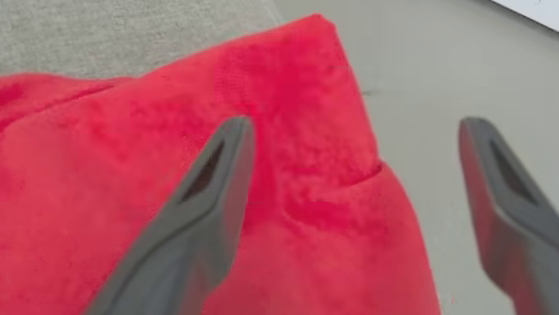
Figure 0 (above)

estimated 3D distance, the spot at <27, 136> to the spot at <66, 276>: 3.7 cm
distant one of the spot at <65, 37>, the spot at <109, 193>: the spot at <65, 37>
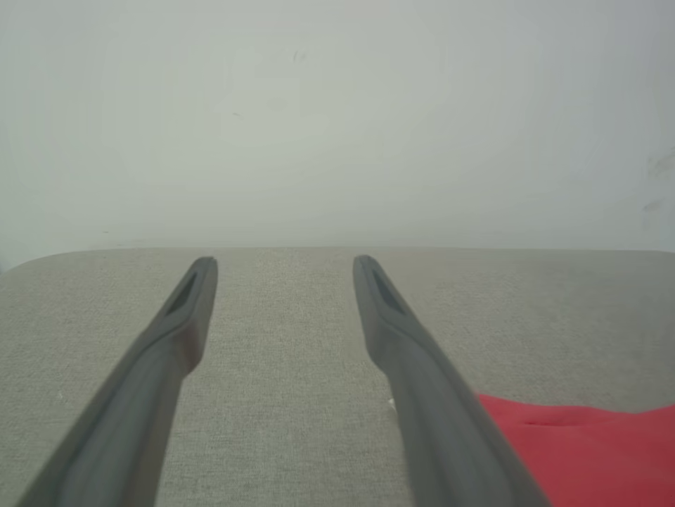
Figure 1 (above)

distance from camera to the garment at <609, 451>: 24.7 cm
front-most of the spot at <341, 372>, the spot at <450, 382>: the spot at <450, 382>
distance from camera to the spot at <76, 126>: 55.3 cm
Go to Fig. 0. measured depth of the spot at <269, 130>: 14.9 cm
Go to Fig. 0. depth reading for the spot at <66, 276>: 13.1 cm
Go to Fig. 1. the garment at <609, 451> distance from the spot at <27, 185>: 89.7 cm
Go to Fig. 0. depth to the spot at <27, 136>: 13.8 cm
